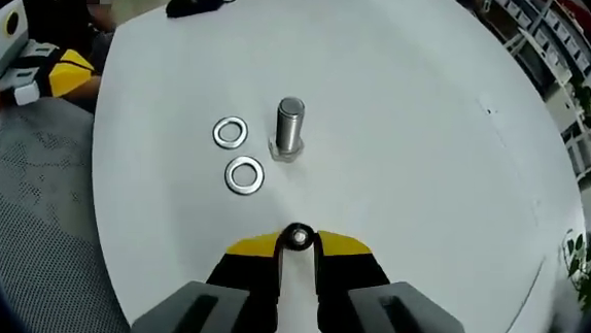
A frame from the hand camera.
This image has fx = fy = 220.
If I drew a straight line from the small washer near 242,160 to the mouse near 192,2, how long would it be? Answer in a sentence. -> The distance is about 12.3 inches.
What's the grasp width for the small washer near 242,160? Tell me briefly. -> Roughly 1.4 inches.
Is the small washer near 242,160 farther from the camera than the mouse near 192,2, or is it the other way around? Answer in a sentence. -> The mouse is further.
